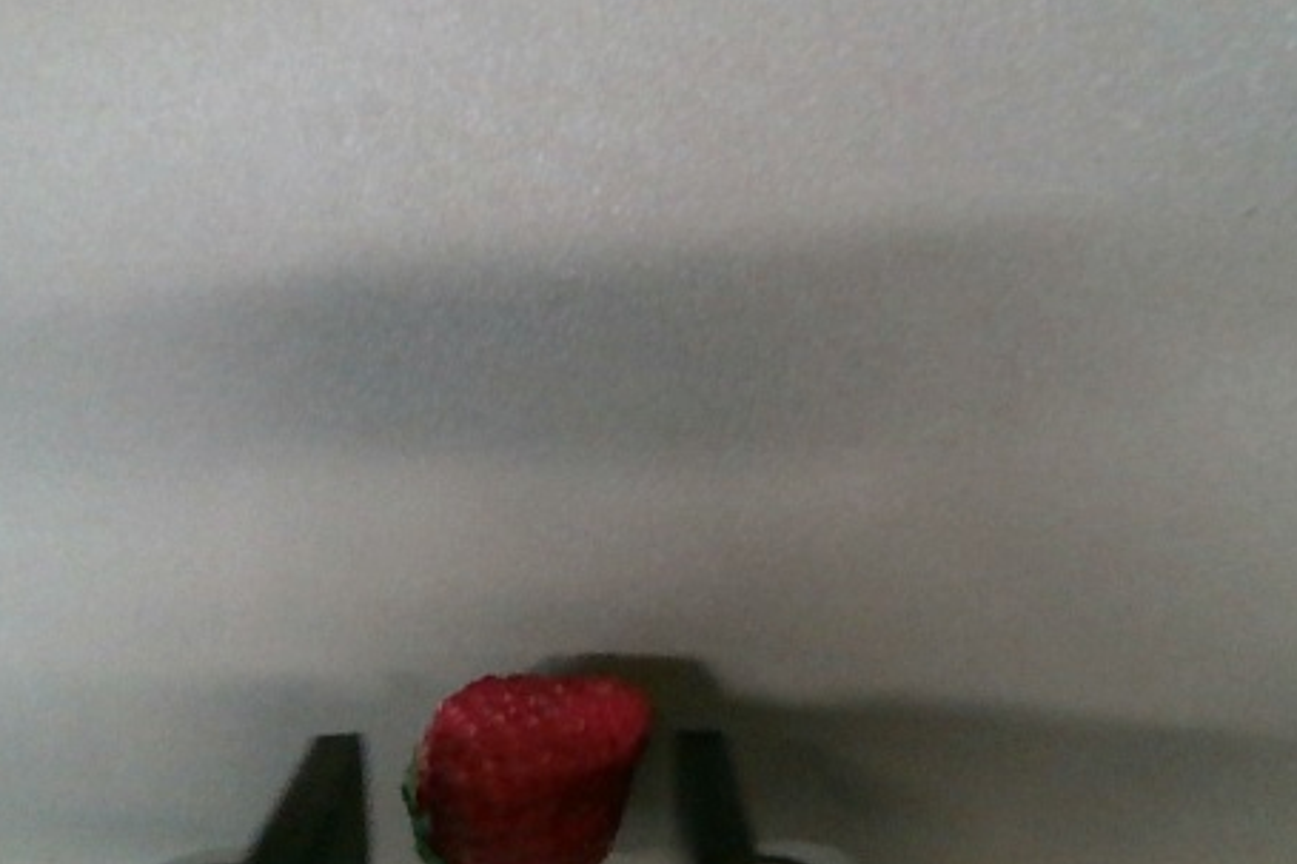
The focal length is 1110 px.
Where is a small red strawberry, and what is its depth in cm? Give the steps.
Pixel: (523, 759)
Edges: (421, 745), (618, 811)
Apparent span = sqrt((618 - 421)**2 + (811 - 745)**2) = 208 px
Real span ~ 2.8 cm
Depth = focal length * real span / apparent span = 1110 * 2.8 / 208 = 14.9 cm
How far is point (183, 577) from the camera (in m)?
0.20
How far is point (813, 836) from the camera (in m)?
0.16
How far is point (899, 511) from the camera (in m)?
0.15
